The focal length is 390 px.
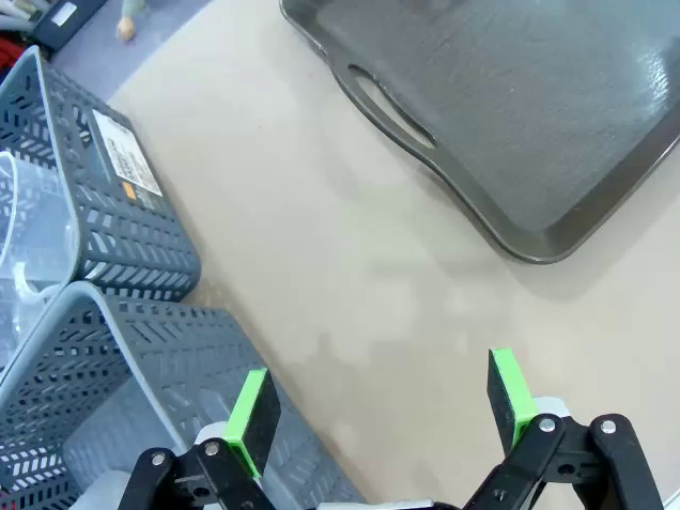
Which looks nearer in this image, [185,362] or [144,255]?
[185,362]

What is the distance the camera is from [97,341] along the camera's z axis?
19.8cm

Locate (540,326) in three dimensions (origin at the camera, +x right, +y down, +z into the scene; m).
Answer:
(0.125, 0.044, 0.218)

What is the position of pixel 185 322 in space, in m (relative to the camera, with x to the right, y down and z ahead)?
(-0.087, 0.038, 0.205)

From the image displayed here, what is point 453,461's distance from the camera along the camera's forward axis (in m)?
0.22

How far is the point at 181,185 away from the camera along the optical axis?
0.29 meters

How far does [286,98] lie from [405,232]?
0.14m

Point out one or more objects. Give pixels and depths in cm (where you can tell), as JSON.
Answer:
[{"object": "tray", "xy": [555, 117], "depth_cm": 22.4}, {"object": "clear plastic vessel", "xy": [22, 238]}]

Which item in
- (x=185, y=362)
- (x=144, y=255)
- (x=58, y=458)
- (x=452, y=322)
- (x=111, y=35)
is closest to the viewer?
(x=185, y=362)

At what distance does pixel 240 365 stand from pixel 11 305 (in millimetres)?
179

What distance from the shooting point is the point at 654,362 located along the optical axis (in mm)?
193

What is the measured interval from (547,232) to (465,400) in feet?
0.38

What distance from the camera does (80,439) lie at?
29.1cm

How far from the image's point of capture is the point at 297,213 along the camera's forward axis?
265 mm

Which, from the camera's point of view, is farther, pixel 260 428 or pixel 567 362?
pixel 567 362

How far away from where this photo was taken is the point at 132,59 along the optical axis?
1584 millimetres

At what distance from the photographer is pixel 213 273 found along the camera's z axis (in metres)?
0.28

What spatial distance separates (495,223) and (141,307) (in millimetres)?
196
